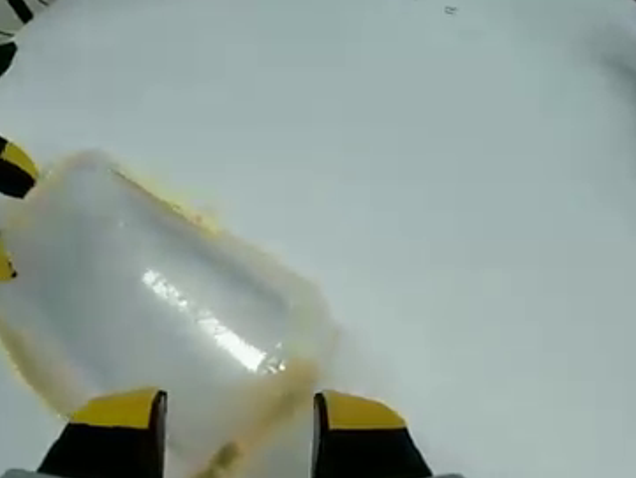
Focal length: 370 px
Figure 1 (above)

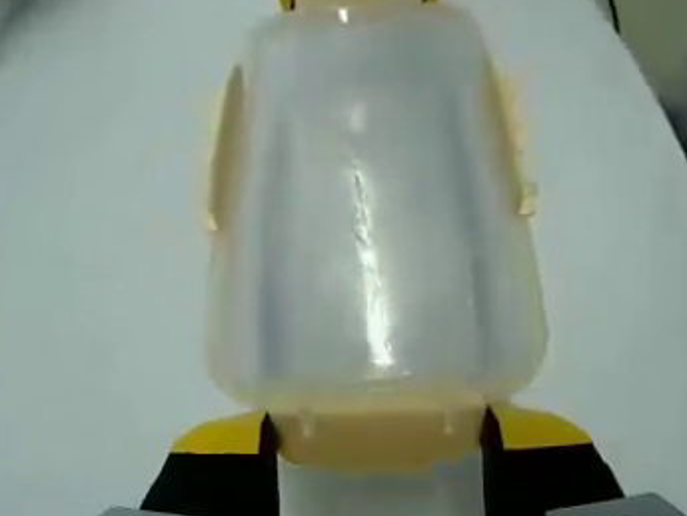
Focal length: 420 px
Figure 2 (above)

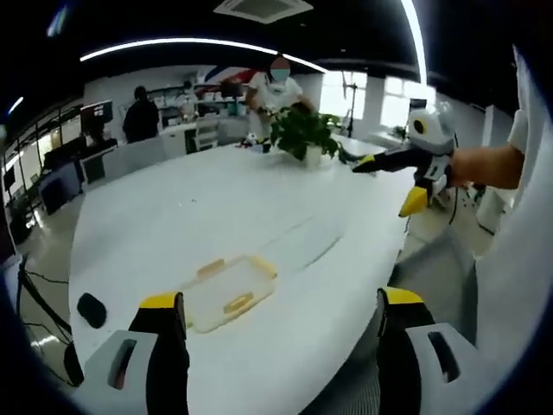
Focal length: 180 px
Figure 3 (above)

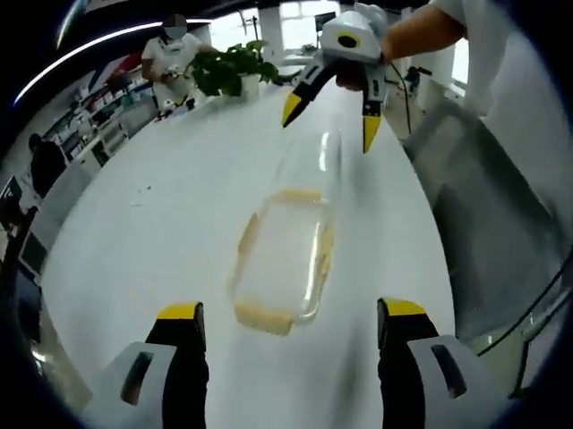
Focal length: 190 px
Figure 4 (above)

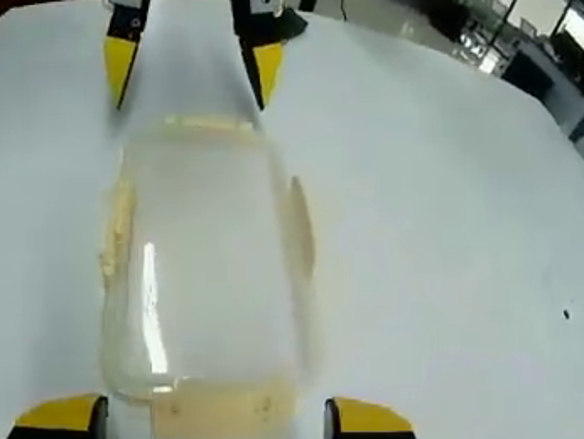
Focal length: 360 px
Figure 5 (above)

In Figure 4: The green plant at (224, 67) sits 509 millimeters from the camera.
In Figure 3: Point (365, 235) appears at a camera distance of 457 millimeters.
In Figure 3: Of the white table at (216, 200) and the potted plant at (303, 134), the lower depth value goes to the white table.
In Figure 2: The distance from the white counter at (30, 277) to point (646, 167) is 399 millimeters.
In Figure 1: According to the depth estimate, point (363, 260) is 219 millimeters from the camera.
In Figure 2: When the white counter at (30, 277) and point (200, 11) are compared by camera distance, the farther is point (200, 11).
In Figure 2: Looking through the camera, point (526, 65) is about 241 millimeters away.
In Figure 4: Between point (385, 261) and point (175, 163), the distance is 498 millimeters.
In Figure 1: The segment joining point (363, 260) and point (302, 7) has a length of 284 millimeters.
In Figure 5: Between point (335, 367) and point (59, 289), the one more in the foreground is point (59, 289).
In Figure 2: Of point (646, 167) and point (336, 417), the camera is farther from point (646, 167).
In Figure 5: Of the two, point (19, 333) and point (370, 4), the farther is point (370, 4).
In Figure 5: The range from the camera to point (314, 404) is 164 millimeters.
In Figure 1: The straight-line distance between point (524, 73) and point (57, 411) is 458 millimeters.
